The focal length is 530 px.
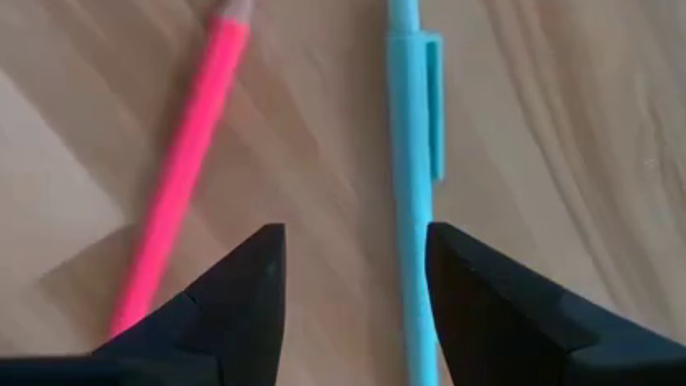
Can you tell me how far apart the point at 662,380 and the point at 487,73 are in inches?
3.86

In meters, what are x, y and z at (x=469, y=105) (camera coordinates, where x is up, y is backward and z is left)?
(0.022, -0.137, -0.032)

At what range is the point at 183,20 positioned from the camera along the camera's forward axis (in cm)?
11.7

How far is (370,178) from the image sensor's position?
0.462ft

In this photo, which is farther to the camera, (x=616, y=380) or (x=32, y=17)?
(x=32, y=17)

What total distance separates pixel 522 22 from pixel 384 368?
0.107 metres

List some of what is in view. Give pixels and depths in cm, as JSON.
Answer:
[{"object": "pink pencil", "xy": [181, 153], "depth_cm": 12.8}, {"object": "teal pen", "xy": [415, 186], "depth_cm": 14.0}]

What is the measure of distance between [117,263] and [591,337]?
11.6 cm

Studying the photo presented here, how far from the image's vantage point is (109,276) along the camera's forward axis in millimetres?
141

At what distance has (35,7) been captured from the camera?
0.365 ft

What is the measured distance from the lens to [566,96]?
0.460ft

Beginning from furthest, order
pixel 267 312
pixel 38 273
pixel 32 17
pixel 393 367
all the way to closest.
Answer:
1. pixel 393 367
2. pixel 38 273
3. pixel 32 17
4. pixel 267 312

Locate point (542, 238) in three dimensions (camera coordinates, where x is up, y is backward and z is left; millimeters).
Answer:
(-13, -157, -57)

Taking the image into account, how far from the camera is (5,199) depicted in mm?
128

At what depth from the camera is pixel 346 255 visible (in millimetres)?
149

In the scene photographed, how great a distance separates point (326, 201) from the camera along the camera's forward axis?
142 mm

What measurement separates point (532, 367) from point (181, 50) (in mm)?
96
